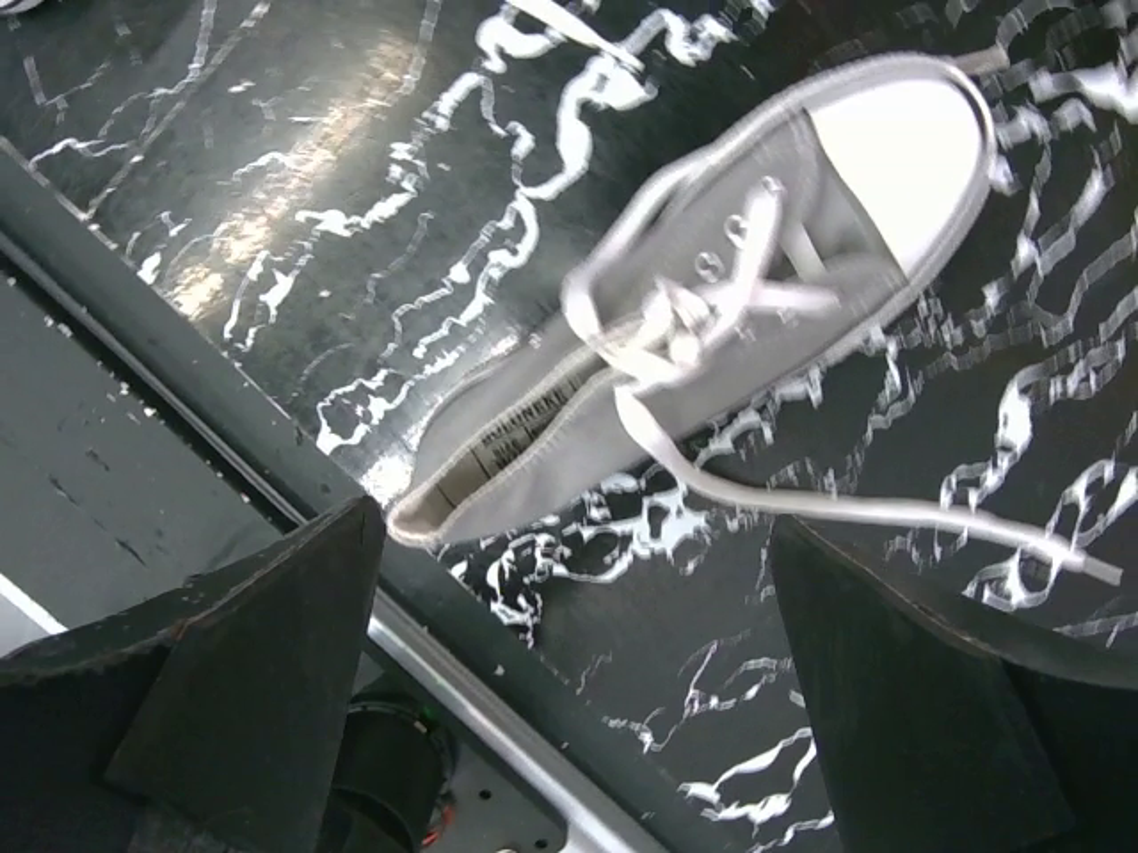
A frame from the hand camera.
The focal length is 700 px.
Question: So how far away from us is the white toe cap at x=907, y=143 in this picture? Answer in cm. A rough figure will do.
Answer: Estimated at 23 cm.

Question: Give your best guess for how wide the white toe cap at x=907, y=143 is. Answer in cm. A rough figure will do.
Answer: Looks like 5 cm.

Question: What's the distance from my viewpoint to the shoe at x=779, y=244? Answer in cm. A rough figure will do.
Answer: It's roughly 23 cm from the lens.

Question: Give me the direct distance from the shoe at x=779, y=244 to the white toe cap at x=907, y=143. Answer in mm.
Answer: About 57 mm, straight-line.

